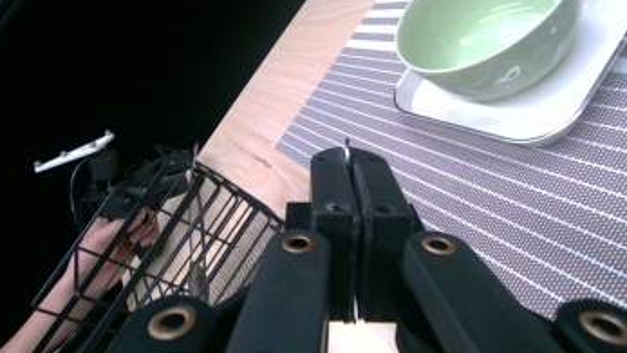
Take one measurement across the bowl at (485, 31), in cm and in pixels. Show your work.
Real span ≈ 11.6 cm
Edges: (402, 17), (577, 17)
Apparent span = 577 - 402 = 175 px
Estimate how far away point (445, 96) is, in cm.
32.3
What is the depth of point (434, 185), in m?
0.29
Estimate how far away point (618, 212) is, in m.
0.20
